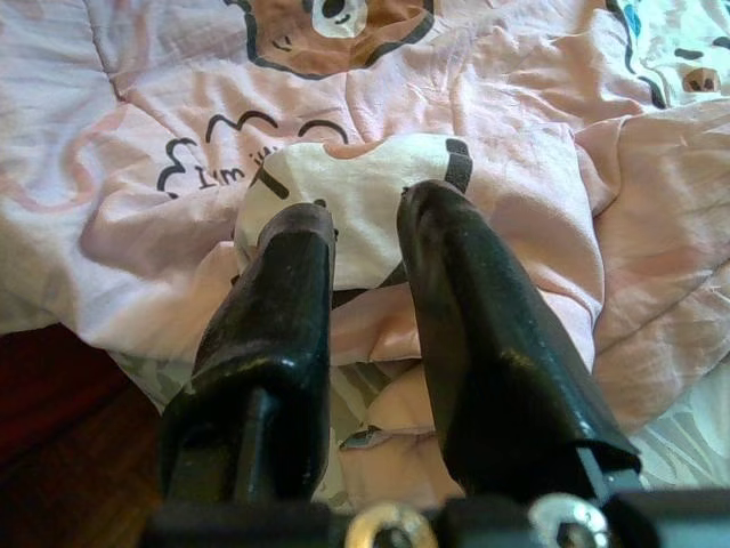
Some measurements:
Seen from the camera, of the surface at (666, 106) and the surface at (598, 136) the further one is the surface at (666, 106).
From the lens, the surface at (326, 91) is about 35.0 centimetres away.
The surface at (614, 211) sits 22.6 centimetres from the camera.
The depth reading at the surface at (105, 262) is 24.8 centimetres.
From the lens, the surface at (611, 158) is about 23.5 centimetres away.
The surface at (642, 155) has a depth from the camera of 22.6 centimetres.
